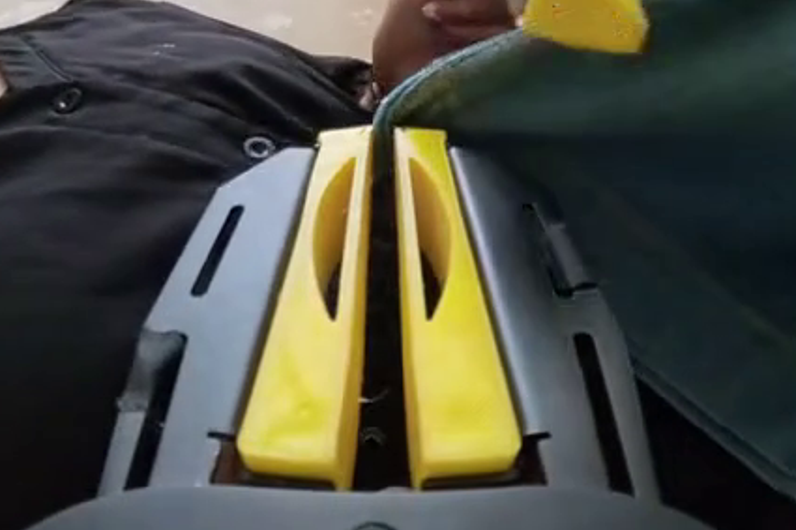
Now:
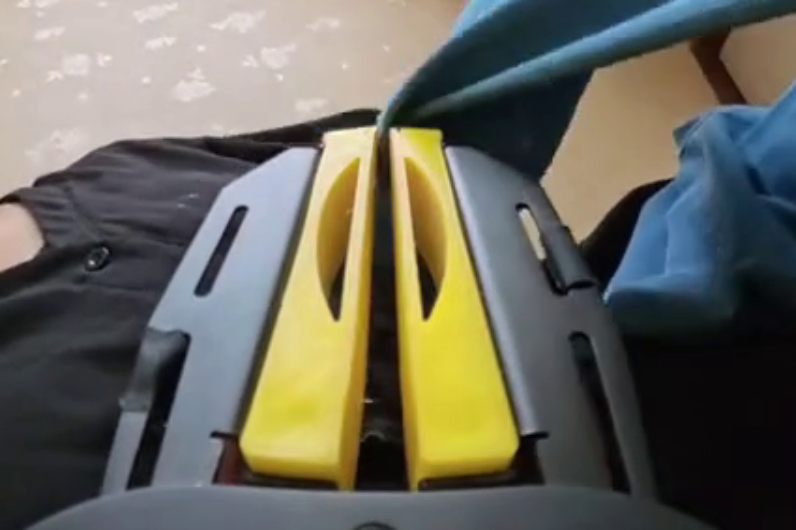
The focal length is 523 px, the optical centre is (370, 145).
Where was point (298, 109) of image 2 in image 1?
[267, 23]
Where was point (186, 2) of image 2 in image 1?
out of view
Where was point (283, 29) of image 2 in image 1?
out of view
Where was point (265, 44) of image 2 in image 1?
out of view
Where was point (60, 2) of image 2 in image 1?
out of view
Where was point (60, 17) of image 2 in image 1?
out of view
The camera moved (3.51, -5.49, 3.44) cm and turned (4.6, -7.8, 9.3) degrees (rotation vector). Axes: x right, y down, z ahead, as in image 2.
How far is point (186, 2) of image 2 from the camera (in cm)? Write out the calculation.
Same point in image 1: out of view, so can't triangulate
Depth ≈ 102.8 cm
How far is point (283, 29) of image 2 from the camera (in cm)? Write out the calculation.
Same point in image 1: out of view, so can't triangulate
Depth ≈ 101.9 cm
